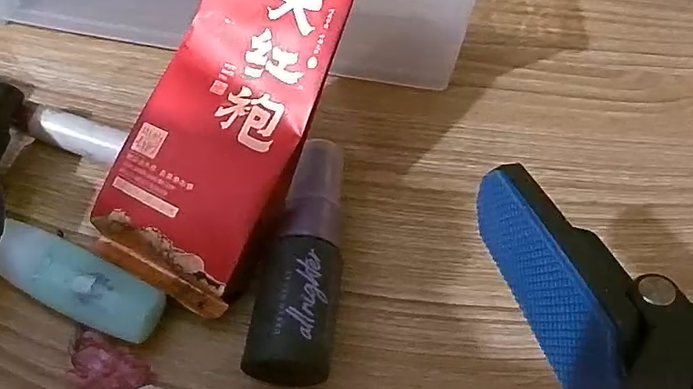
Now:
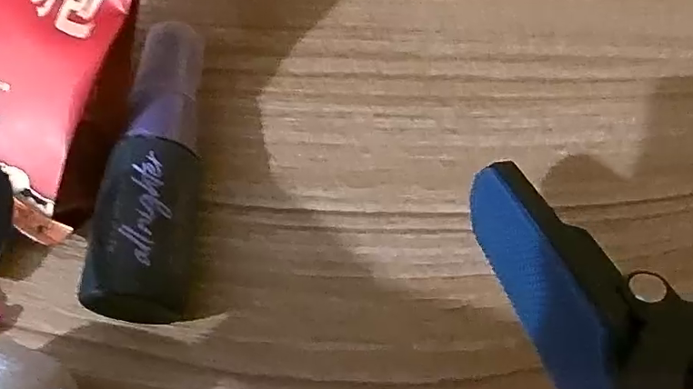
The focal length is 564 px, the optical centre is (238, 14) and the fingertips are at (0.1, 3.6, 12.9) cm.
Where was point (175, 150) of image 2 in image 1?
[328, 248]
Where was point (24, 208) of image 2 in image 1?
[187, 286]
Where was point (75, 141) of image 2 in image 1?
[250, 237]
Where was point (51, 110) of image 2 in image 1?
[231, 210]
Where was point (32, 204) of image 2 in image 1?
[202, 284]
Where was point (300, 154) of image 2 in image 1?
[415, 255]
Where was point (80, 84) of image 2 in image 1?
[259, 191]
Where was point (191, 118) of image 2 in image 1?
[335, 222]
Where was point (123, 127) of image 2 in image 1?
[281, 227]
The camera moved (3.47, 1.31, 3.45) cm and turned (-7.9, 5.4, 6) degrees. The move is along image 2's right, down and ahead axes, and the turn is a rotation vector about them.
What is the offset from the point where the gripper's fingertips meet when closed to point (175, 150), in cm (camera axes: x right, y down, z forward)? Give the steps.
Same point in image 1: (328, 248)
Lens distortion: too large to triangulate
Depth ≈ 14.2 cm
Right of the camera = (x - centre x) * depth / focal length = (175 - 238) * 14.2 / 564 = -1.6 cm
Down from the camera = (y - centre y) * depth / focal length = (150 - 14) * 14.2 / 564 = 3.4 cm
From the fingertips = (right, down, depth) - fingertips = (-1.6, 3.4, 14.2) - (0.1, 3.6, 12.9) = (-1.7, -0.2, 1.3) cm
Is that point where the fingertips would close? maybe
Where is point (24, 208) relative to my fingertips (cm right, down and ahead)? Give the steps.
Same point in image 1: (187, 286)
Lens distortion: too large to triangulate
Depth ≈ 13.8 cm
Right of the camera ≈ -5.8 cm
Down from the camera ≈ 5.3 cm
From the fingertips = (right, down, depth) - fingertips = (-5.8, 5.3, 13.8) - (0.1, 3.6, 12.9) = (-5.9, 1.7, 0.9) cm
Is that point where the fingertips would close? no
